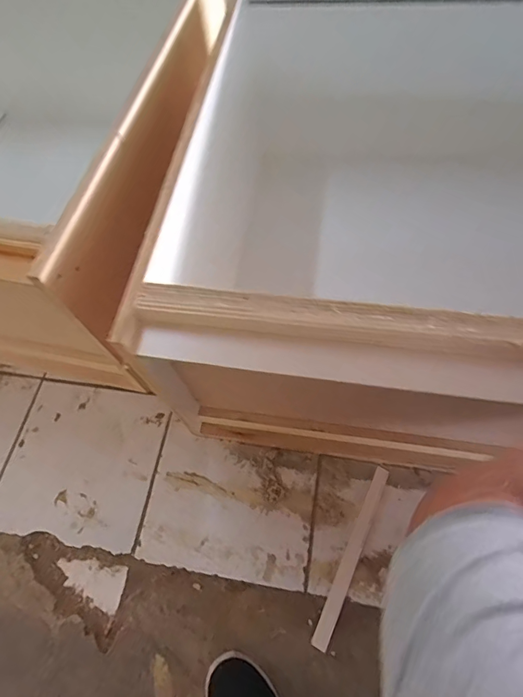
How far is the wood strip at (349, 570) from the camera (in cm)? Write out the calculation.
Edges: (383, 468), (317, 649)
Real size ~ 32.2 cm
Size in the image = sqrt((383 - 317)**2 + (649 - 468)**2) = 193 px
Focal length ~ 420 px
Distance = focal length * real size / size in the image = 420 * 32.2 / 193 = 70.1 cm
